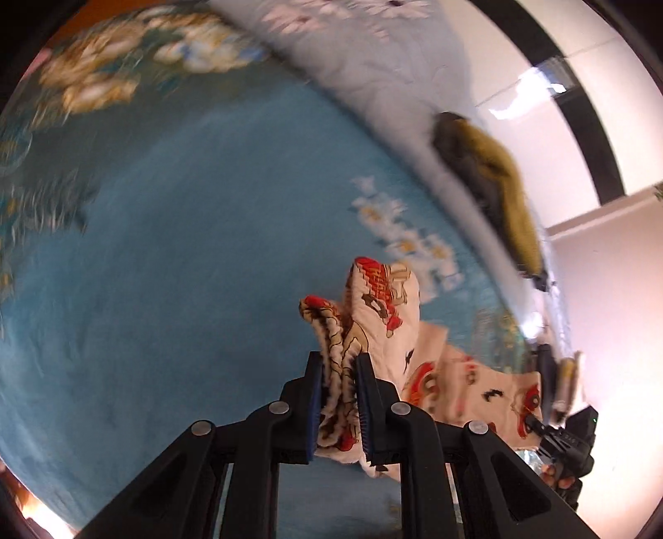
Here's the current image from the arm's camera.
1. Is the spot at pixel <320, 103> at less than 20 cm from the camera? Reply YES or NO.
NO.
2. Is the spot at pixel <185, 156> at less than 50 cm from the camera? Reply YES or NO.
YES.
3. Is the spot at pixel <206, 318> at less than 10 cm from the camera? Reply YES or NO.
NO.
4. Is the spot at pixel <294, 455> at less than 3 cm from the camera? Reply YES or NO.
NO.
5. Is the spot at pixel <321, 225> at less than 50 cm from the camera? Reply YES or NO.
YES.
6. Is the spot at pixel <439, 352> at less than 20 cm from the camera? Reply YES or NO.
NO.
